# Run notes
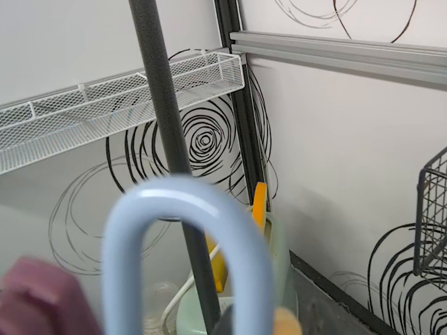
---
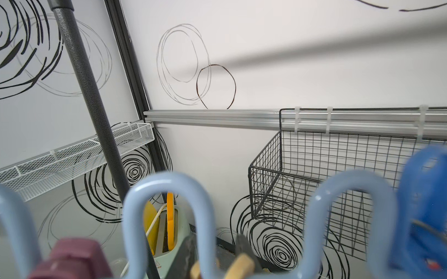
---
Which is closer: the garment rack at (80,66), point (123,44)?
the garment rack at (80,66)
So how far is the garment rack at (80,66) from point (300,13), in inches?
approx. 13.1 inches
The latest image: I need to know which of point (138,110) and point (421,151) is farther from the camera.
point (138,110)
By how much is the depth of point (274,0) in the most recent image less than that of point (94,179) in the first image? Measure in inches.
11.8 inches
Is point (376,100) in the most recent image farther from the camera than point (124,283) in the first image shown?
yes
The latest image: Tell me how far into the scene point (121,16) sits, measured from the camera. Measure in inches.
approx. 21.0 inches
